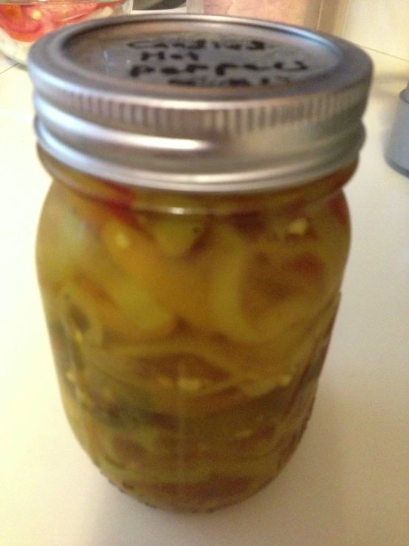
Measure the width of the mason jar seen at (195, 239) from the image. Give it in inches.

Approximately 3.0 inches.

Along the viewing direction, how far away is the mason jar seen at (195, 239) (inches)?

Approximately 7.9 inches.

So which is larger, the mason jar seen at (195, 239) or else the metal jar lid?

The mason jar.

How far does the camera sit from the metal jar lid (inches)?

Approximately 7.1 inches.

